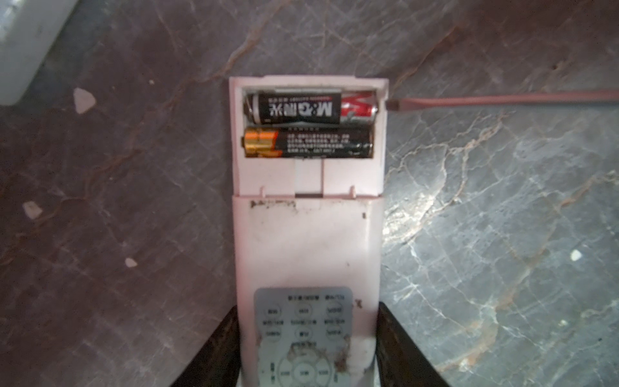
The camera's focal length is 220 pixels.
how much the gripper must go left-right, up-down and front-back for touching the white remote control seen at <306, 241>? Measure in metres. The fingertips need to go 0.001 m to the right, 0.040 m up and 0.001 m back.
